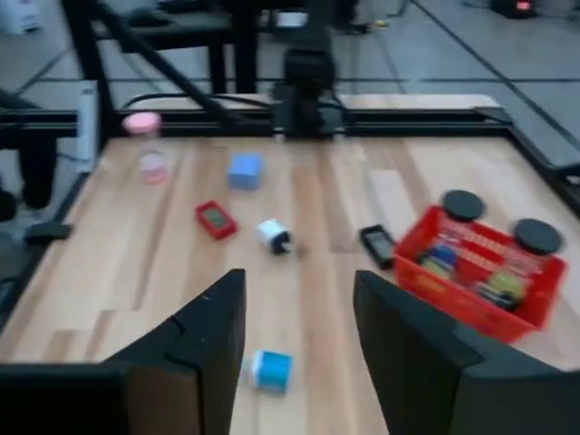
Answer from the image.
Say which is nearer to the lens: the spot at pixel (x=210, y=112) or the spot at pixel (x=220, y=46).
The spot at pixel (x=210, y=112).
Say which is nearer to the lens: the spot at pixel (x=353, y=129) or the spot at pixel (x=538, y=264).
The spot at pixel (x=538, y=264).
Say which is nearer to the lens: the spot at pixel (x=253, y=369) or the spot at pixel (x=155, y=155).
The spot at pixel (x=253, y=369).
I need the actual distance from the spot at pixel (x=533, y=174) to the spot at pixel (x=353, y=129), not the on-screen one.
About 0.30 m apart.
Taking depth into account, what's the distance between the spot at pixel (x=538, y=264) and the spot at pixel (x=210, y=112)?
It's about 0.53 m.
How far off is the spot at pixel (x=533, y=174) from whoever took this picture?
Its depth is about 0.66 m.
